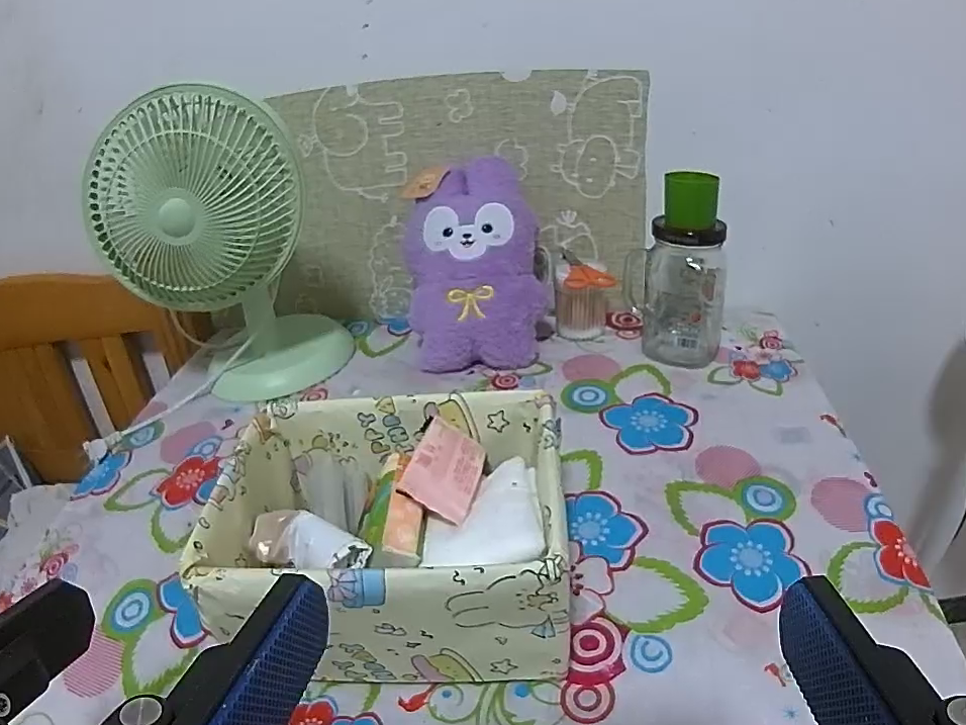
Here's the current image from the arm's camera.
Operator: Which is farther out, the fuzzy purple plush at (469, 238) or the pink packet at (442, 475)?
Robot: fuzzy purple plush
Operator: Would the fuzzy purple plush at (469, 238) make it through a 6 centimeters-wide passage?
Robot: no
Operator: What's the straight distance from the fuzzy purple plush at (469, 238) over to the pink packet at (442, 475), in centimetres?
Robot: 33.1
